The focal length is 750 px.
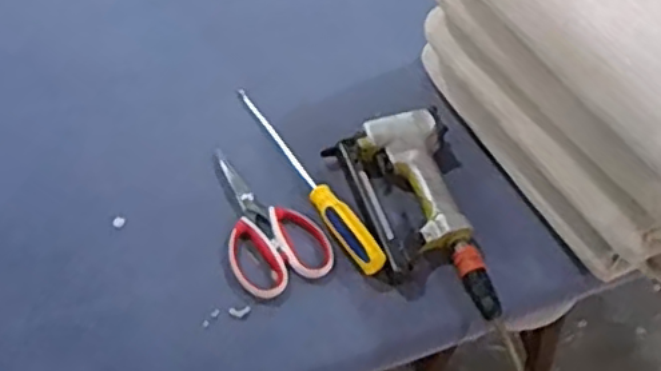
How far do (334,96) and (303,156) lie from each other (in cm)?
12.1

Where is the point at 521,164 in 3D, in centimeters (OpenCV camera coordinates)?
(20.0, -2.2, 78.3)

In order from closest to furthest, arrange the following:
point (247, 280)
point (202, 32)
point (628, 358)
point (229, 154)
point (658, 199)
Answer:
point (658, 199)
point (247, 280)
point (229, 154)
point (202, 32)
point (628, 358)

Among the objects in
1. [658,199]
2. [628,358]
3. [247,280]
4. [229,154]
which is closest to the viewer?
[658,199]

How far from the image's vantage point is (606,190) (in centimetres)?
70.5

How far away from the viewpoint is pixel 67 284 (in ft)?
2.338

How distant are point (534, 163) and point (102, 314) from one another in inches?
17.63

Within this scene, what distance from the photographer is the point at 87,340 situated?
681mm

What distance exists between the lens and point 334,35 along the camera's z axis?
1011 millimetres

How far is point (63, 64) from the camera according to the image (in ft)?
3.039

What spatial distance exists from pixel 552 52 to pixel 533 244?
238mm

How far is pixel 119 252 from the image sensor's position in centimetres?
74.2

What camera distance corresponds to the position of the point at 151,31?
978 millimetres

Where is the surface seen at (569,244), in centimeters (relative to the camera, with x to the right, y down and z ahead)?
(24.5, 6.0, 77.0)

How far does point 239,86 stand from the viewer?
938 millimetres

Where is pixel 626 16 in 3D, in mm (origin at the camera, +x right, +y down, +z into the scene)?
(264, -151, 661)

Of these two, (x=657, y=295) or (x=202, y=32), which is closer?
(x=202, y=32)

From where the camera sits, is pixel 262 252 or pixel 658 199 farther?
pixel 262 252

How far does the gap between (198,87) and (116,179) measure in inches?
7.14

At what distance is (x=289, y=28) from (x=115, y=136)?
0.982ft

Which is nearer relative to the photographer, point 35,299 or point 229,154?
point 35,299

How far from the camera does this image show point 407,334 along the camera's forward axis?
723 millimetres
